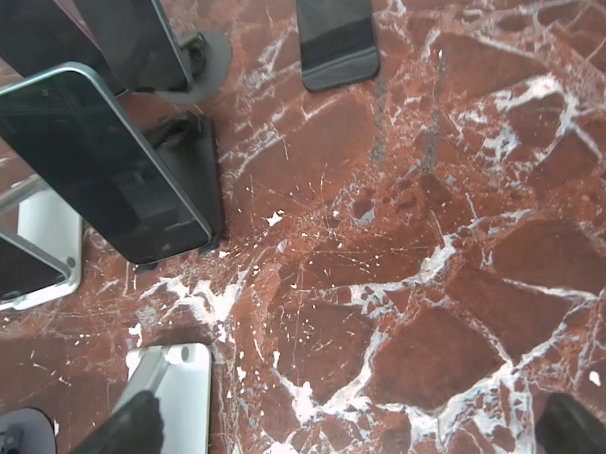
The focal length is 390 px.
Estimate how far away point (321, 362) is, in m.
0.28
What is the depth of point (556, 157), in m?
0.29
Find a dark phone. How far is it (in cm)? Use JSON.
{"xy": [339, 51], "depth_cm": 35.6}
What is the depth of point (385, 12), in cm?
36.7
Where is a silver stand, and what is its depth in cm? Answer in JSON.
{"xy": [48, 223], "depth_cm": 35.8}
